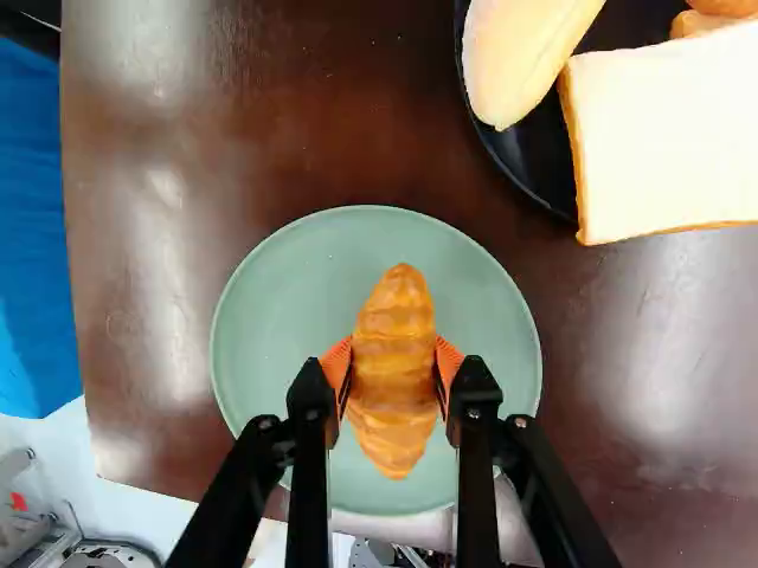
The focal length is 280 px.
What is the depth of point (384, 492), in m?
0.246
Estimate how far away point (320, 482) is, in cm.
9.8
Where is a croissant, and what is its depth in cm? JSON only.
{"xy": [393, 408], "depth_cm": 16.1}
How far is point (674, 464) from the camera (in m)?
0.229
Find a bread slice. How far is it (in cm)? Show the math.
Position in the image: (661, 117)
Edge pixels: (655, 45), (681, 228)
Size in pixels = √((681 - 655)² + (228 - 45)²) = 185 px
Real size ≈ 10.3 cm
Depth = focal length · real size / size in pixels = 280 · 10.3 / 185 = 15.6 cm
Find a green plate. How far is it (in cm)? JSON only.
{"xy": [293, 298], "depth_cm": 22.6}
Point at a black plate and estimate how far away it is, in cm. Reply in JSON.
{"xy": [533, 153], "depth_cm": 19.0}
